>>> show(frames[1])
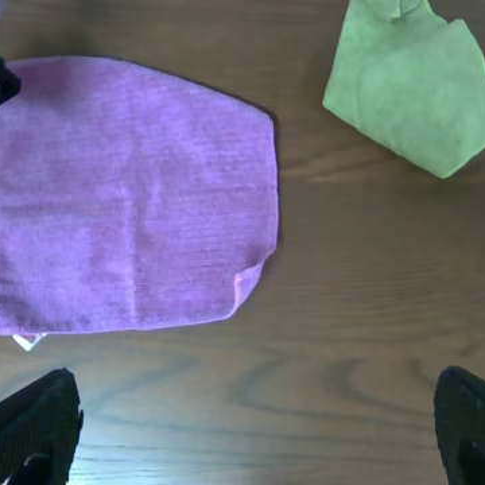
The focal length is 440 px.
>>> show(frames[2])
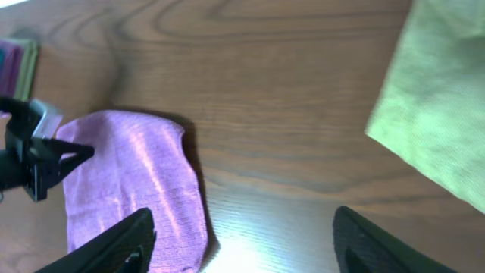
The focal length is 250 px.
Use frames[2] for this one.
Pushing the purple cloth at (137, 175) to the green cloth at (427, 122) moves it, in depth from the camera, closer
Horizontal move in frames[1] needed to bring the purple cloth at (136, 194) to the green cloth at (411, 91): right.
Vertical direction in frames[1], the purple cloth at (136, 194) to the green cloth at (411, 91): up.
